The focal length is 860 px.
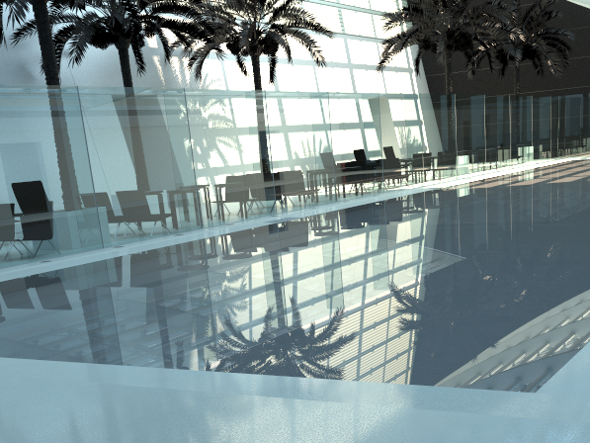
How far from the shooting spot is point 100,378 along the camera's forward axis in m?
6.05

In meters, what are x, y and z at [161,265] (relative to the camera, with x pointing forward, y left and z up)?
(12.72, 1.92, -0.63)

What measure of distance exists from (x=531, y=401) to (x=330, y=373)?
1.51 m

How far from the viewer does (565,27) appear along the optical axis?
136 feet

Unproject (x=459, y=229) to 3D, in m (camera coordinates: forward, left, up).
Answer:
(14.10, -2.62, -0.13)

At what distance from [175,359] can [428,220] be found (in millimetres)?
10376

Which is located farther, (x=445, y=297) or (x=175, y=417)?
(x=445, y=297)

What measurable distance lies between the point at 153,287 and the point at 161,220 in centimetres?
654

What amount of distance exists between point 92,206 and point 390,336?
9.83 metres

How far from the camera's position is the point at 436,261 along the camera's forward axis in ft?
35.0

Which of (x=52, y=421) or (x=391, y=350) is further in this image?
(x=391, y=350)

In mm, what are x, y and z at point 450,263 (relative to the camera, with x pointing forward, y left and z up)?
(10389, -1843, -483)

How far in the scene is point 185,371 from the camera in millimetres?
6096

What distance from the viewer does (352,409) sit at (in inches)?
184

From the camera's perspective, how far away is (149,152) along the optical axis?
55.3ft

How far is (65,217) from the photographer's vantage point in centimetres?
1493

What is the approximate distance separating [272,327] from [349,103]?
16.7m

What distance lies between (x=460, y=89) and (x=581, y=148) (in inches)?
276

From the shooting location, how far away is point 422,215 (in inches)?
687

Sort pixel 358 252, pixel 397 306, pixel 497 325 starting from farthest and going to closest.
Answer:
1. pixel 358 252
2. pixel 397 306
3. pixel 497 325

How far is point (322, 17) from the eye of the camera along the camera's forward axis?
123 ft

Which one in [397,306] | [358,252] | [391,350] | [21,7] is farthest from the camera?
[21,7]

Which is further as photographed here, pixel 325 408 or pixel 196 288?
pixel 196 288
